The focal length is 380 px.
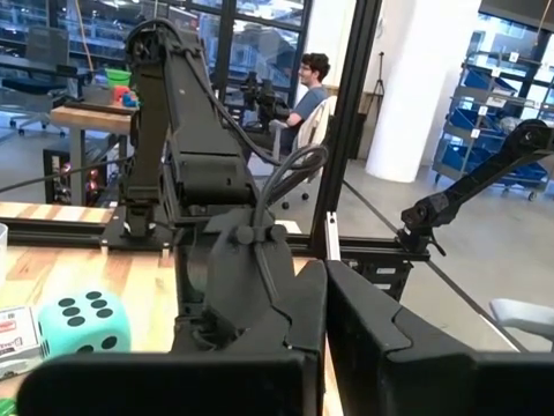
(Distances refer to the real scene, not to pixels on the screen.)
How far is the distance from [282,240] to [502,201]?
5.33 m

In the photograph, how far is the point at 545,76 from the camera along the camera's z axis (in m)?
4.63

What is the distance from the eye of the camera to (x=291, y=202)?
3441mm

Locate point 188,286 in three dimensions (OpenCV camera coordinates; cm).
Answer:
(-7.1, 6.4, 30.7)

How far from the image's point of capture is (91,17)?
12.913ft

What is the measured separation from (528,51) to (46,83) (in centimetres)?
568.0

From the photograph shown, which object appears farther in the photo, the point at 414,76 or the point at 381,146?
the point at 381,146

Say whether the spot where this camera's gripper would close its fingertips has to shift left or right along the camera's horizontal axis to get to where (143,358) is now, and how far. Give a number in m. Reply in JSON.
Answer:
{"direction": "left", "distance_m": 0.028}

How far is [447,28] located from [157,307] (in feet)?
15.10

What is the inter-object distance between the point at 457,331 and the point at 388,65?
3.66m

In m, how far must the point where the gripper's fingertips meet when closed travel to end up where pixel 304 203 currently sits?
3.37

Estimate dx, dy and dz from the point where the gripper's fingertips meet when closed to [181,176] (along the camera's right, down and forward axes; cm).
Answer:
(-9.0, -4.5, 19.1)

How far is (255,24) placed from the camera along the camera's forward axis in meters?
4.54

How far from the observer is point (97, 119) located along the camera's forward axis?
1755 mm

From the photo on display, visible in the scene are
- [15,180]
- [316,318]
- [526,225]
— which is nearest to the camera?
[316,318]

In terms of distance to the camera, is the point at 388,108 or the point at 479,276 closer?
the point at 479,276

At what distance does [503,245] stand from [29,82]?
4.95 m

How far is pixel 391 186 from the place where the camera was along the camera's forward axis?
14.758 feet

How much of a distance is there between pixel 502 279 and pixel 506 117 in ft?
8.84

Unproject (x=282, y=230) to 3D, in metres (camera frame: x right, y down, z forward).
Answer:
(0.004, 0.015, 0.254)

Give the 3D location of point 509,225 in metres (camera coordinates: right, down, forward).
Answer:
(2.489, 0.191, 3.856)

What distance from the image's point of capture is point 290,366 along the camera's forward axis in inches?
1.36

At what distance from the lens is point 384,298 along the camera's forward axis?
0.08 meters

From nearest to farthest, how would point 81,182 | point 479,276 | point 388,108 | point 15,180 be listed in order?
point 81,182 → point 479,276 → point 15,180 → point 388,108

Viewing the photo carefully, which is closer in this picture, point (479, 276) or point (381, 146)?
point (479, 276)

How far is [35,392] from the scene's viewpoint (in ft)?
0.12

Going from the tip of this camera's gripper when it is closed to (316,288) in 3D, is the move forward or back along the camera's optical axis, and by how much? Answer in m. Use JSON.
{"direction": "back", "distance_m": 0.025}
